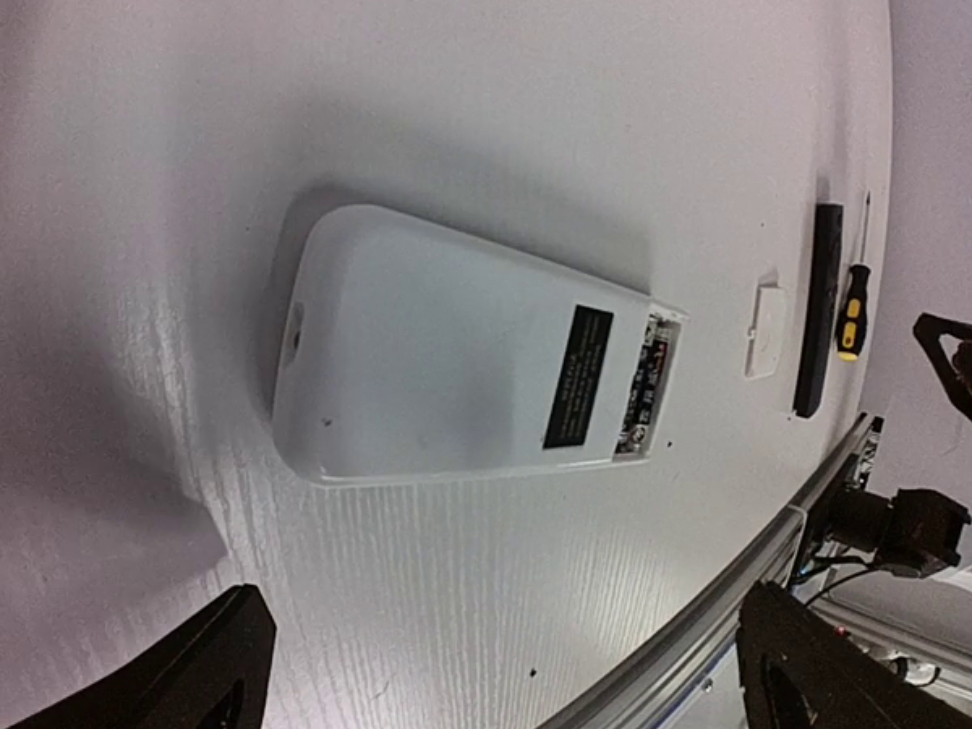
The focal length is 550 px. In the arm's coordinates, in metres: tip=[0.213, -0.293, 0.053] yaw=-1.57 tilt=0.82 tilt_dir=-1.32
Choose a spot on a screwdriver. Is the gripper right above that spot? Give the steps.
Screwdriver: pixel (851, 328)
Where the gripper would land: (359, 523)
Gap right in the picture ≈ 0.429 m
Gap up in the picture ≈ -0.016 m (as if seen from straight overhead; perspective puts the point's pixel above the landing spot)
Picture right, in the arm's axes = (cos(yaw), sin(yaw)) = (cos(-1.57), sin(-1.57)) = (0.001, -1.000)
Picture up, in the arm's axes = (-sin(yaw), cos(yaw)) = (1.000, 0.001)
Move = gap right × picture right + gap up × picture up = 0.429 × (0.001, -1.000) + (-0.016) × (1.000, 0.001) = (-0.016, -0.429) m
Target = tip + move = (0.213, -0.293) + (-0.016, -0.429) = (0.197, -0.722) m
Distance to move = √((-0.016)² + (-0.429)²) = 0.429 m
Lined up (within 0.02 m)? 0.429 ≥ 0.02, so no
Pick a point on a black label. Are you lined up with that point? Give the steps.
Black label: pixel (592, 326)
Where the gripper would land: (359, 523)
Gap right in the picture ≈ 0.060 m
Gap up in the picture ≈ 0.043 m
Picture right, in the arm's axes = (cos(yaw), sin(yaw)) = (cos(-1.57), sin(-1.57)) = (0.001, -1.000)
Picture up, in the arm's axes = (-sin(yaw), cos(yaw)) = (1.000, 0.001)
Move = gap right × picture right + gap up × picture up = 0.060 × (0.001, -1.000) + 0.043 × (1.000, 0.001) = (0.043, -0.060) m
Target = tip + move = (0.213, -0.293) + (0.043, -0.060) = (0.256, -0.353) m
Distance to move = √(0.043² + (-0.060)²) = 0.074 m
Lined up (within 0.02 m)? 0.074 ≥ 0.02, so no
